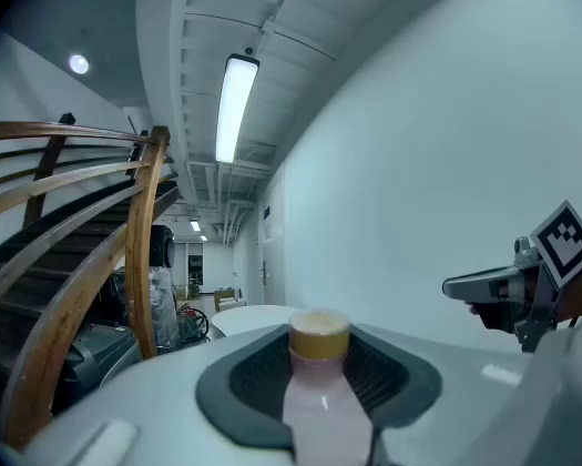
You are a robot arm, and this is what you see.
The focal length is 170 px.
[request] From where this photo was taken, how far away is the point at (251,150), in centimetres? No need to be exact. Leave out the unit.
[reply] 198
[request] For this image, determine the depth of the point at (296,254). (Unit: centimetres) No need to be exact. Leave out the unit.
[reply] 127
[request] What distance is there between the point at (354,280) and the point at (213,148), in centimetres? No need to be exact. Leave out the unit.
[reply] 212
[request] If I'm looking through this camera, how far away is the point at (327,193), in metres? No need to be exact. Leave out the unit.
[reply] 0.94
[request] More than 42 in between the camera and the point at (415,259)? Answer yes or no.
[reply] no
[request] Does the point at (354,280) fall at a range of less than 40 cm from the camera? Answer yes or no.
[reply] no
